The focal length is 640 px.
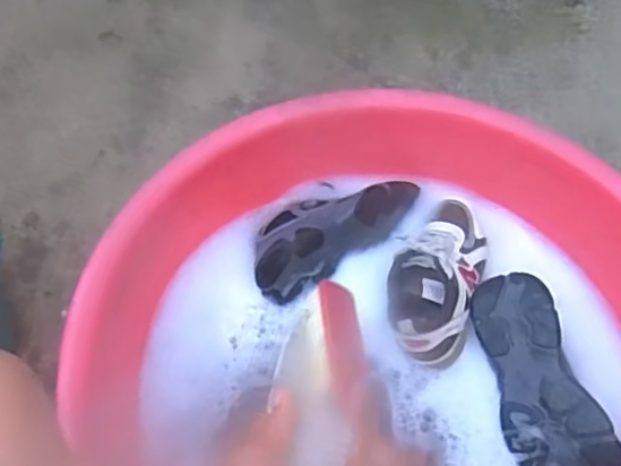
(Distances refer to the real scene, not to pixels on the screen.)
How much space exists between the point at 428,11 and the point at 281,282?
2.270 feet

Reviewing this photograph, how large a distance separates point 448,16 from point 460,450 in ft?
2.718

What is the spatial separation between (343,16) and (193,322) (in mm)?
730

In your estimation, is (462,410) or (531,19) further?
(531,19)

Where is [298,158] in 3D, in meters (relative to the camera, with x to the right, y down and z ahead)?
(-0.017, -0.101, 0.871)

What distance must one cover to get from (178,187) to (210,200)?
83 mm

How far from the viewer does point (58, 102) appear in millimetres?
1116

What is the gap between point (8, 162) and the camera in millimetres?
1024

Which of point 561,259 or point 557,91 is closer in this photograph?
point 561,259

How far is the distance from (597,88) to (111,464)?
1.003 m

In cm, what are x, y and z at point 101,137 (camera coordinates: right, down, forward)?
(-34.8, -15.9, 106.5)

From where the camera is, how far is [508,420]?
0.739m

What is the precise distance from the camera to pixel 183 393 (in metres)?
0.738

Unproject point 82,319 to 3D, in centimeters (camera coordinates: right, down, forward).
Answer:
(-23.0, 8.7, 64.3)

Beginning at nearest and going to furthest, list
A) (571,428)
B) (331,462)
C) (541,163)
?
(331,462), (571,428), (541,163)

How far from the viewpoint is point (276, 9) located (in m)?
1.272

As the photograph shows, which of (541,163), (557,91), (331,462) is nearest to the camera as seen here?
(331,462)

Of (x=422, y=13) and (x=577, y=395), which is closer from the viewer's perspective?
(x=577, y=395)

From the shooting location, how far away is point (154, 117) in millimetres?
1092

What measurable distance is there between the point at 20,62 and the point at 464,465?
3.315ft

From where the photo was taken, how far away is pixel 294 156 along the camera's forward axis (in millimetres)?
865

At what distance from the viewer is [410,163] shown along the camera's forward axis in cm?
90.3

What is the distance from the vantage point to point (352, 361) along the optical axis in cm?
49.9
